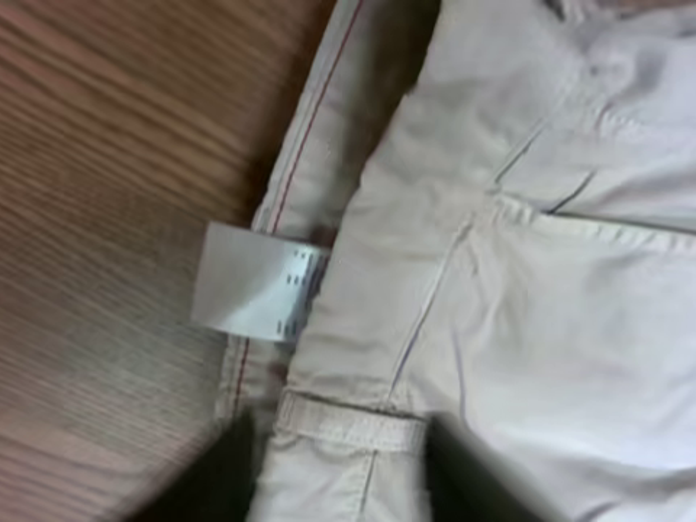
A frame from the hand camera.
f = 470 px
Point (x=97, y=305) is more remote from the camera than point (x=493, y=487) by 148mm.
Of point (x=154, y=92) and point (x=242, y=428), the one nearer the lens is point (x=242, y=428).
The extra depth of point (x=163, y=322) over point (x=241, y=486) is 127mm.
Point (x=163, y=218) appears at a camera distance of 203mm.
Point (x=241, y=486) and point (x=163, y=218) are 143mm apart.
Point (x=242, y=428) and point (x=154, y=92) are 155mm apart.
